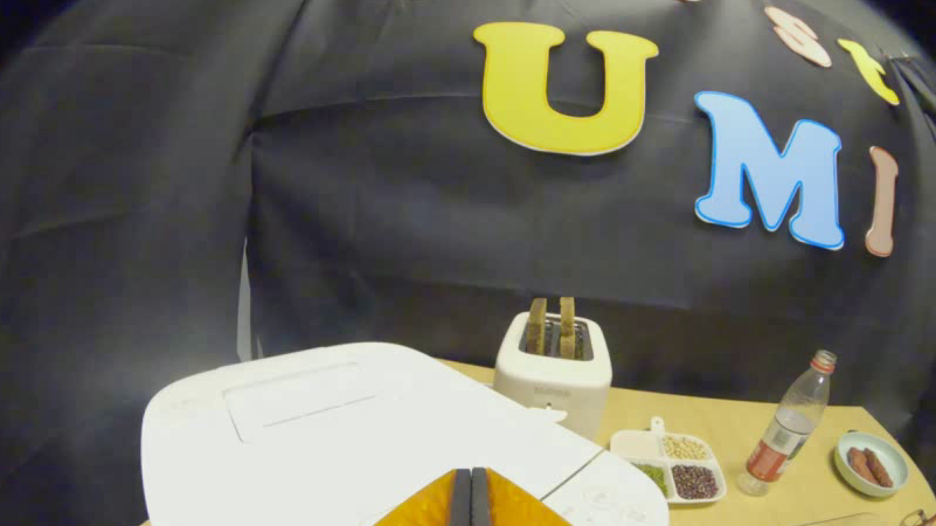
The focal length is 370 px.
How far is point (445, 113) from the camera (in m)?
0.607
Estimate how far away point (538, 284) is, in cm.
67.7
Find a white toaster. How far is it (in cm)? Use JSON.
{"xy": [554, 383], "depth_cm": 39.4}
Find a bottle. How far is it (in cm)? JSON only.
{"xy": [772, 450], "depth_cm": 33.3}
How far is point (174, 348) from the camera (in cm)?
61.6
